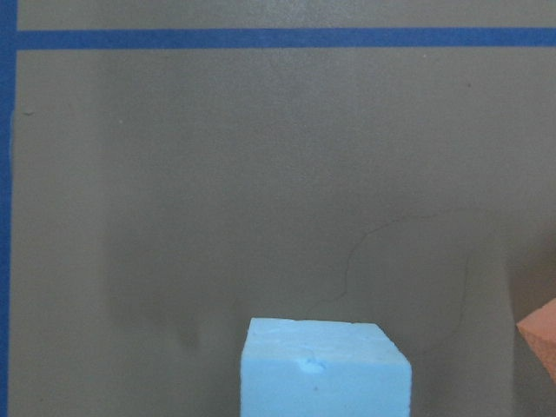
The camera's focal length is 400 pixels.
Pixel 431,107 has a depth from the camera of 20.3 cm.
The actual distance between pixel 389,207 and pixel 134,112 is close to 13.6 cm.
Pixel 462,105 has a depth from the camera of 20.3 cm.
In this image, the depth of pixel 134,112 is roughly 20.0 cm.
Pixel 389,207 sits 20.1 cm from the camera.
